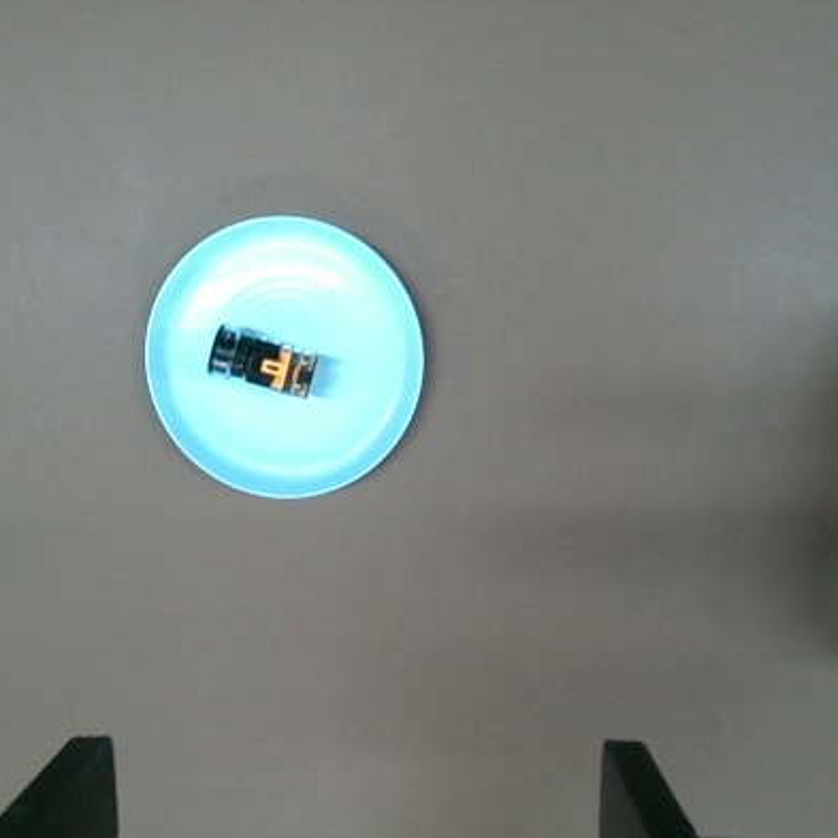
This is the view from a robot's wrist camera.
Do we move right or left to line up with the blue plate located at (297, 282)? left
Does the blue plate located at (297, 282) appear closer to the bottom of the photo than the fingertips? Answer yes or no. no
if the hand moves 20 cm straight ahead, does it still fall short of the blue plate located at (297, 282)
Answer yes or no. yes
